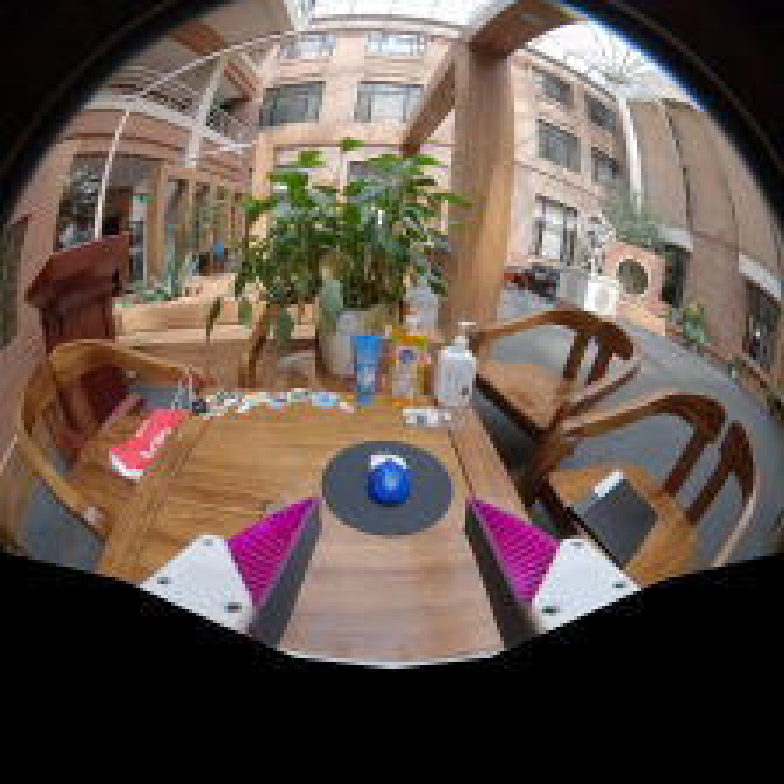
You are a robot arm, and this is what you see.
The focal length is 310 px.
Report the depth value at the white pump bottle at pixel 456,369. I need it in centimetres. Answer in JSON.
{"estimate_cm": 66.6}
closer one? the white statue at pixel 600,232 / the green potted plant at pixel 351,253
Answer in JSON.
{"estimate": "green potted plant"}
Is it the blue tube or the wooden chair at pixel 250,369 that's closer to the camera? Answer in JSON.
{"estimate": "blue tube"}
